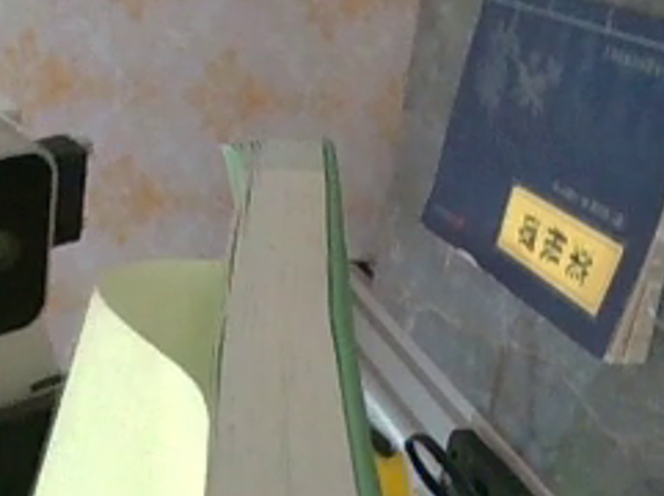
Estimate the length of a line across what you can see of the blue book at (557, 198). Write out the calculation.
Actual span ≈ 13.0 cm
Endpoints: (529, 304), (609, 6)
Span in the image = √((609 − 529)² + (304 − 6)²) = 309 px
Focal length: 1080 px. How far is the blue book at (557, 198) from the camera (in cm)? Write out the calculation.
Depth = focal length × actual span / span in the image = 1080 × 13.0 / 309 = 45.4 cm
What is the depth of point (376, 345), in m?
0.711
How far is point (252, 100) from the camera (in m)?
0.689
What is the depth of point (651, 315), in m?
0.428
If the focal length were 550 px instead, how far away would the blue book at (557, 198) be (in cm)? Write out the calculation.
Depth = focal length × actual span / span in the image = 550 × 13.0 / 309 = 23.1 cm
